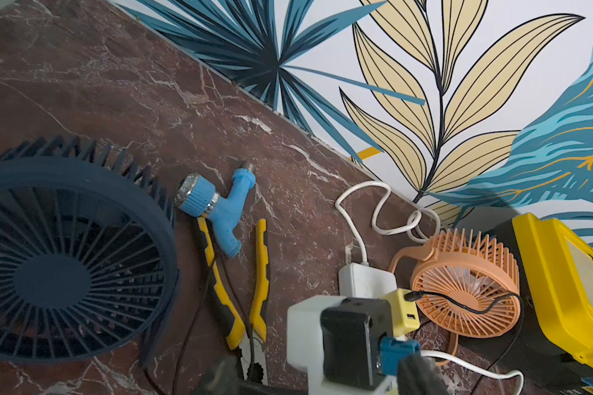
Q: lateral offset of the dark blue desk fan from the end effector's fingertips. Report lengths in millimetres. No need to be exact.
Left 153mm.
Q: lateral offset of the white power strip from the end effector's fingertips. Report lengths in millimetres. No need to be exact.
Right 54mm.
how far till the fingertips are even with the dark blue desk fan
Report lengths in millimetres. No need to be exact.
87mm.
